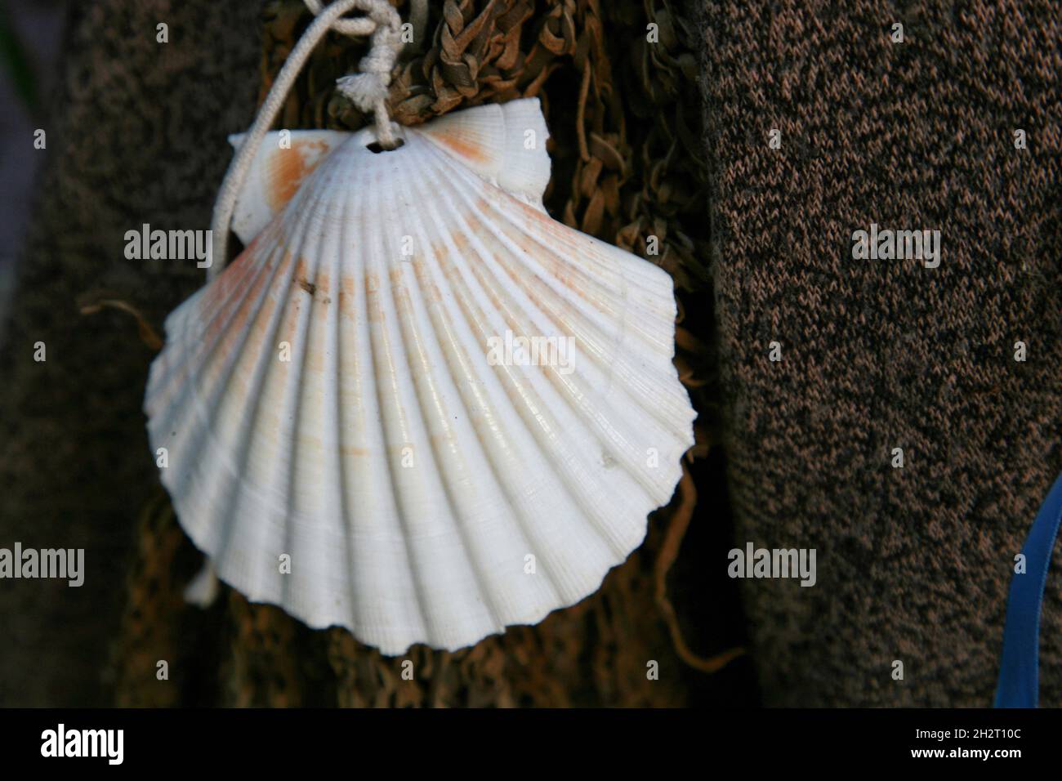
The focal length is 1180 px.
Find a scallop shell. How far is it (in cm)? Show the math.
Pixel: (417, 389)
Edges: (382, 649), (459, 113)
Size in pixels = √((459 - 382)² + (649 - 113)²) = 542 px
Physical size ≈ 11.0 cm
Depth = focal length × physical size / size in pixels = 1180 × 11.0 / 542 = 23.9 cm
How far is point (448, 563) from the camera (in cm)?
24.3
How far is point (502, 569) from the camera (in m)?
0.243
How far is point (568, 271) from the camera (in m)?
0.238
